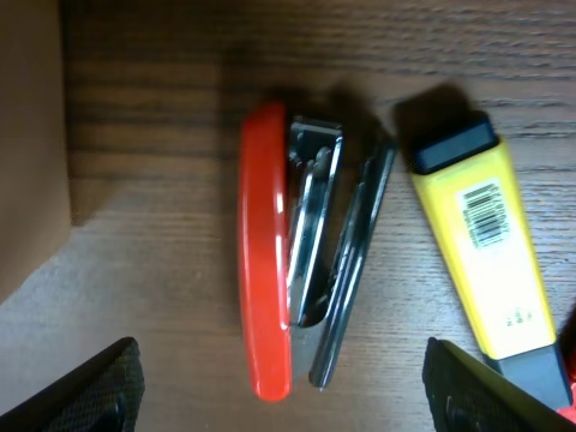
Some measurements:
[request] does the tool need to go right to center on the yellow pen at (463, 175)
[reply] Yes.
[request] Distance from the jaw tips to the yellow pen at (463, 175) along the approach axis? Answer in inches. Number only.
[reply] 1.1
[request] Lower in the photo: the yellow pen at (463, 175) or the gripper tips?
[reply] The gripper tips.
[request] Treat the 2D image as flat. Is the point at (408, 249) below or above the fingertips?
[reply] Above.
